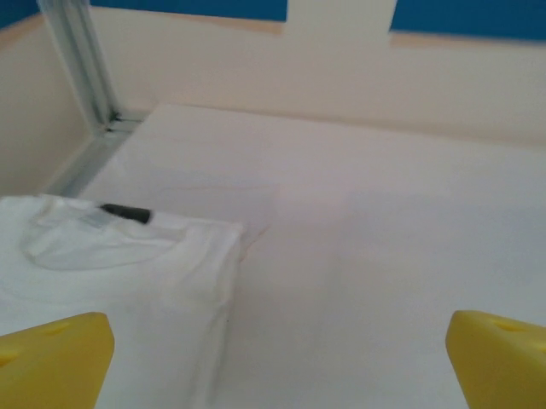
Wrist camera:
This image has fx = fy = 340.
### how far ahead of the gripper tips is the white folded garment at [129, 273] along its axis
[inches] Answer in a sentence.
Moving straight along its axis, the tool tip reaches the level of the white folded garment at [129, 273] after 4.8 inches.

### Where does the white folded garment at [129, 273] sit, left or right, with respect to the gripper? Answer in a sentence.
Horizontally, the white folded garment at [129, 273] is offset from the gripper to the left.

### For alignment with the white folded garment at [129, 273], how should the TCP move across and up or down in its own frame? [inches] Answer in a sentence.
Aligning the claw with the white folded garment at [129, 273] in the gripper's own frame takes 4.1 inches to the left and 2.9 inches down.

